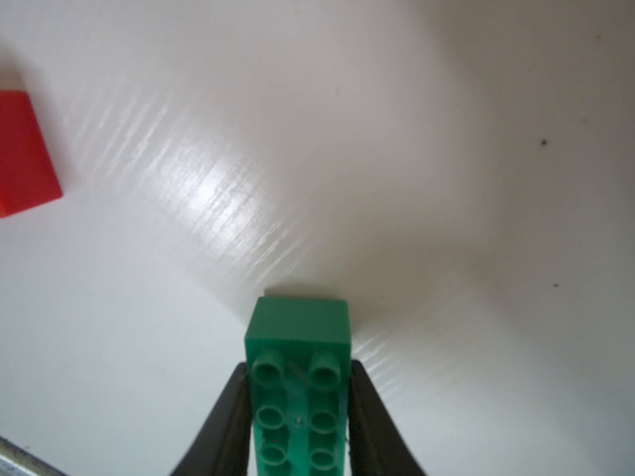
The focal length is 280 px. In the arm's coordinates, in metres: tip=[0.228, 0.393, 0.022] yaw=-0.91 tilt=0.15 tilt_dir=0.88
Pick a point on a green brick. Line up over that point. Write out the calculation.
Green brick: at (298, 331)
Where the gripper would land: (294, 382)
Gap right in the image ≈ 0.001 m
Gap up in the image ≈ 0.023 m
Image right, in the arm's axes = (cos(yaw), sin(yaw)) = (cos(-0.91), sin(-0.91)) = (0.614, -0.790)
Image up, in the arm's axes = (-sin(yaw), cos(yaw)) = (0.790, 0.614)
Move = gap right * image right + gap up * image up = 0.001 * (0.614, -0.790) + 0.023 * (0.790, 0.614) = (0.019, 0.013) m
New position = tip + move = (0.228, 0.393) + (0.019, 0.013) = (0.247, 0.406) m
Distance to move = sqrt(0.019^2 + 0.013^2) = 0.023 m
Lined up before the move (within 0.02 m)? 0.023 >= 0.02, so no
